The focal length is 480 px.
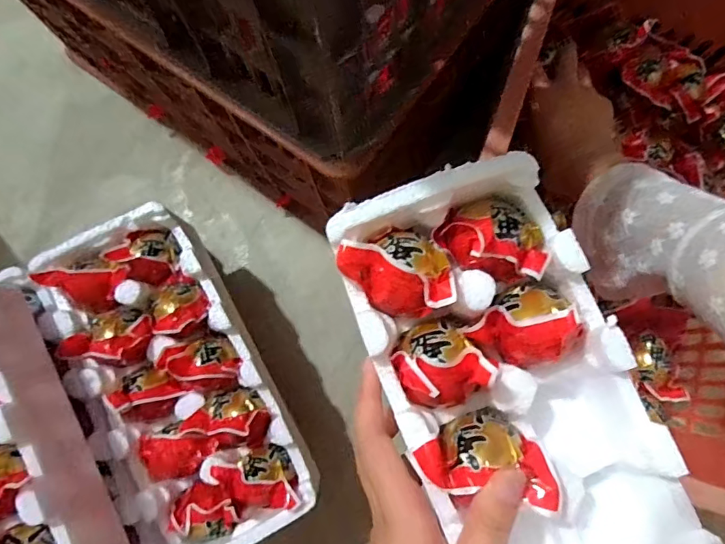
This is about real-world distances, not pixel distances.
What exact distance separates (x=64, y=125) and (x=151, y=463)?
44.3cm

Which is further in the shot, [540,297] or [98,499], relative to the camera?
[98,499]

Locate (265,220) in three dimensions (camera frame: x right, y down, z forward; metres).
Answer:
(-0.115, -0.062, 0.583)

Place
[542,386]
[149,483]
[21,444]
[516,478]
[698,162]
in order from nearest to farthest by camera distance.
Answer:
1. [516,478]
2. [542,386]
3. [21,444]
4. [149,483]
5. [698,162]

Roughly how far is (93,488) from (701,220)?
1.507 ft

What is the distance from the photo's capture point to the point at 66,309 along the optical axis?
0.428 m

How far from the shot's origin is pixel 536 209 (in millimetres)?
259

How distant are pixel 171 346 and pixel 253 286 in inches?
6.44

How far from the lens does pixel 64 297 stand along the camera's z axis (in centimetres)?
43.2

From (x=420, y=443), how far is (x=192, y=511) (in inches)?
9.88

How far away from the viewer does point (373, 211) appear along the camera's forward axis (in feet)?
0.798

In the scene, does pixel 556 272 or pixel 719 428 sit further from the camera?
pixel 719 428

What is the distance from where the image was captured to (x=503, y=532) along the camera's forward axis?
0.205m

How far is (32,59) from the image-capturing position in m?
0.623

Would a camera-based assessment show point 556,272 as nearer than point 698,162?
Yes

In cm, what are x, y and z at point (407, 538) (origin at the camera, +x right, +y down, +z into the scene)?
(2.2, 12.4, 22.1)

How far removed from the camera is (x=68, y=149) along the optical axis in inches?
24.17

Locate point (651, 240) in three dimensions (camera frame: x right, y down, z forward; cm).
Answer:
(20.7, -2.3, 32.7)

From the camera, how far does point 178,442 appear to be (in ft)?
1.300

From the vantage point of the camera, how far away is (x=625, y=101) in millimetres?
538

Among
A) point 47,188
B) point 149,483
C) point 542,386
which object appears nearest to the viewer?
point 542,386

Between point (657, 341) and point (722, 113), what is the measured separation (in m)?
0.266

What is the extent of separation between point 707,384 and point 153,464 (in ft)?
1.721
